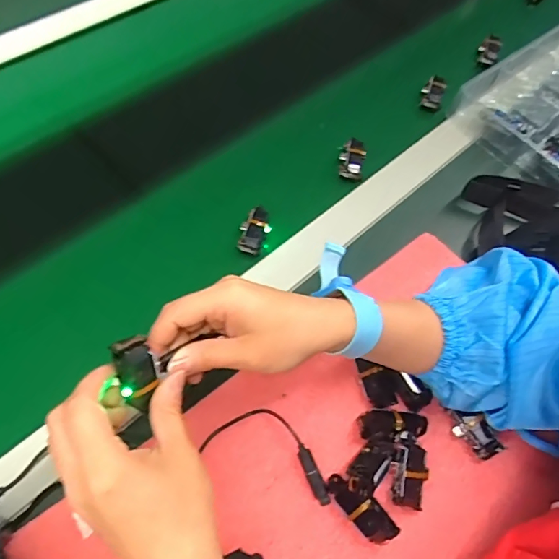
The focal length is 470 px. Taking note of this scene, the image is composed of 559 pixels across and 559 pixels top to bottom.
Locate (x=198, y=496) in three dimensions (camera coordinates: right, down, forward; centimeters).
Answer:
(-4.2, 11.3, 24.4)

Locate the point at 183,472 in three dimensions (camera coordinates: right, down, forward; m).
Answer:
(-0.051, 0.102, 0.247)

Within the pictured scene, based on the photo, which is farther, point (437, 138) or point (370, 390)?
point (437, 138)

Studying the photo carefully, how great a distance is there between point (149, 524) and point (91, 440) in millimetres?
49

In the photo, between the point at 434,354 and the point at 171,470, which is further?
the point at 434,354

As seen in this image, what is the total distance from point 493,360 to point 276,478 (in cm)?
18.1

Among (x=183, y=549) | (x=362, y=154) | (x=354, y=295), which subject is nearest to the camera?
(x=183, y=549)

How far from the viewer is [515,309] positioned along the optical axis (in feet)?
1.159

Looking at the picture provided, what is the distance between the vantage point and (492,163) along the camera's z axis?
1.832 ft

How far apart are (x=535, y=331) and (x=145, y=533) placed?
0.889 ft

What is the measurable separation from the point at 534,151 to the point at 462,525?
1.409 feet

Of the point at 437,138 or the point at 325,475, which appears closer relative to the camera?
the point at 325,475

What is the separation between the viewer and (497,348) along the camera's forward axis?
0.322 meters

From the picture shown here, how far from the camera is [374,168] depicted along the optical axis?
0.865 metres

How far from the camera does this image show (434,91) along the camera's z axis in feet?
2.007

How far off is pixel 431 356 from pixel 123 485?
8.75 inches

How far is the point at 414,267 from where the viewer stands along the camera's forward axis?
18.13 inches

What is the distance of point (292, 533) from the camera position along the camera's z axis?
335 millimetres

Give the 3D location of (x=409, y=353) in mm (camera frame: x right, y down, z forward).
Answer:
(95, 54, 339)

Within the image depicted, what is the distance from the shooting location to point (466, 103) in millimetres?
582

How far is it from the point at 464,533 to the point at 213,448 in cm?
19.7

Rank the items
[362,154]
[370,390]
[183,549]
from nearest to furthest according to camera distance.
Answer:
[183,549] → [370,390] → [362,154]

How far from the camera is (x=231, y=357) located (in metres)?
0.285
